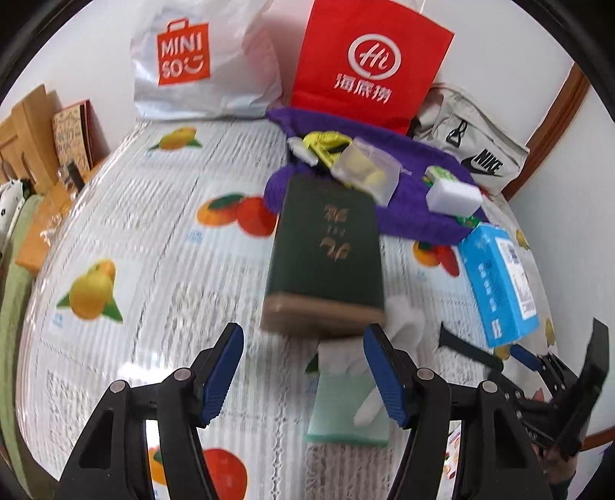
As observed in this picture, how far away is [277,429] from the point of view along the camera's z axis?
0.476 ft

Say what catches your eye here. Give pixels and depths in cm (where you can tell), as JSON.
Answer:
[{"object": "green packet", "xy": [439, 174]}, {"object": "white Miniso bag", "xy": [200, 62]}, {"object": "white sponge", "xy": [453, 195], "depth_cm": 26.6}, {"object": "dark green book", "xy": [326, 246], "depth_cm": 15.6}, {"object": "mesh pouch", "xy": [364, 171]}, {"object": "purple towel", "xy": [419, 215], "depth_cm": 24.0}]

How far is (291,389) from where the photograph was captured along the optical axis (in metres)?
0.16

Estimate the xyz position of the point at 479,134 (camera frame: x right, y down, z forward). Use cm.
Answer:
(35.6, -27.0, 32.2)

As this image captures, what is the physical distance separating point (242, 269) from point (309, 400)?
0.12 metres

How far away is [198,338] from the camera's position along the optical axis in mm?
165

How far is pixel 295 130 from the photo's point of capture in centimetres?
30.6

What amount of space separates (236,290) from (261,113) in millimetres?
295

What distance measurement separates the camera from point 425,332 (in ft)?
0.70

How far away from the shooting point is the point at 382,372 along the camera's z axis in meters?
0.09

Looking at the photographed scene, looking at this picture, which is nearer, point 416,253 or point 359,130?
point 416,253

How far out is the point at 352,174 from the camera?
0.783 ft

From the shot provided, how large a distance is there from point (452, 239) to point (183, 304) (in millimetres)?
321

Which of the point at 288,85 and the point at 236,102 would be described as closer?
the point at 236,102

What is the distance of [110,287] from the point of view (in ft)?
0.53

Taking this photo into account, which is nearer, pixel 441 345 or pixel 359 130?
pixel 441 345

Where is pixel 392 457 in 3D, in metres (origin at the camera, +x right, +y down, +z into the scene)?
(0.078, 0.166, 0.146)

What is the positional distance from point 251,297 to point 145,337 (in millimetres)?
98
